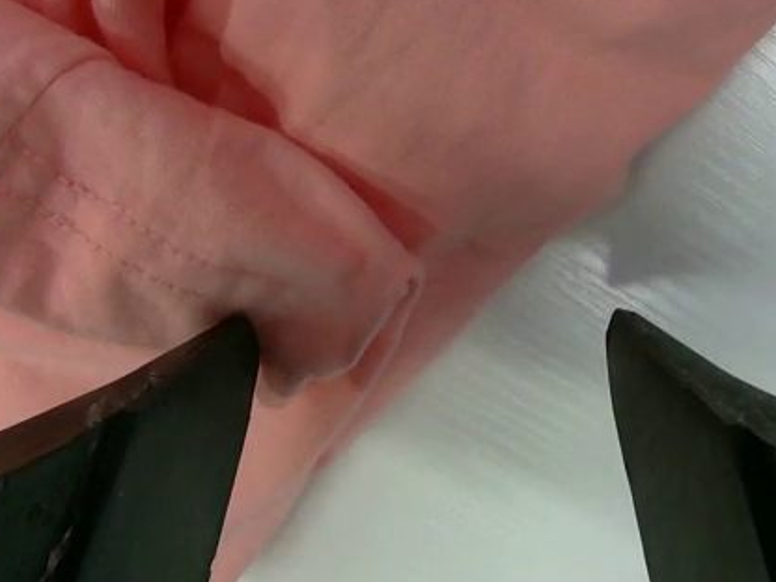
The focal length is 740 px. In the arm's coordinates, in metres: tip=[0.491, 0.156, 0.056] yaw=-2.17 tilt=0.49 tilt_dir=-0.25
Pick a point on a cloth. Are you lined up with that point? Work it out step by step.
Cloth: pixel (290, 51)
Where the gripper would land: (442, 301)
Error right in the image: about -0.021 m
Error up in the image: about 0.056 m
Image right, in the arm's axes = (cos(yaw), sin(yaw)) = (cos(-2.17), sin(-2.17)) = (-0.564, -0.826)
Image up, in the arm's axes = (-sin(yaw), cos(yaw)) = (0.826, -0.564)
Move = error right * image right + error up * image up = -0.021 * (-0.564, -0.826) + 0.056 * (0.826, -0.564) = (0.058, -0.014) m
Goal = tip + move = (0.491, 0.156) + (0.058, -0.014) = (0.549, 0.142) m
Distance to move = sqrt(0.058^2 + (-0.014)^2) = 0.060 m
Lined up (within 0.02 m)? 0.060 >= 0.02, so no
